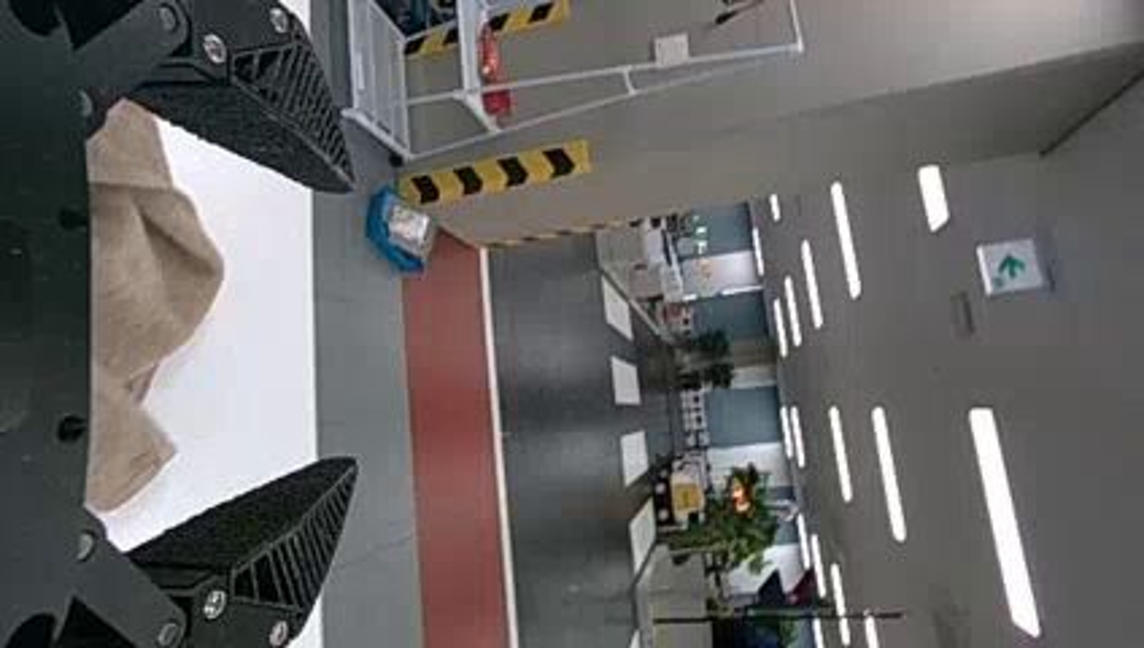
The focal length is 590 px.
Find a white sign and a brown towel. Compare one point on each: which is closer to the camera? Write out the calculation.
White sign: pixel (1007, 260), depth: about 265.1 cm
Brown towel: pixel (157, 260), depth: about 38.9 cm
Depths: 38.9 < 265.1
Closer: brown towel
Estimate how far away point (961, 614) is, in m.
4.316
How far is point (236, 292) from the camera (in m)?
0.465
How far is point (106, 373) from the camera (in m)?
0.334
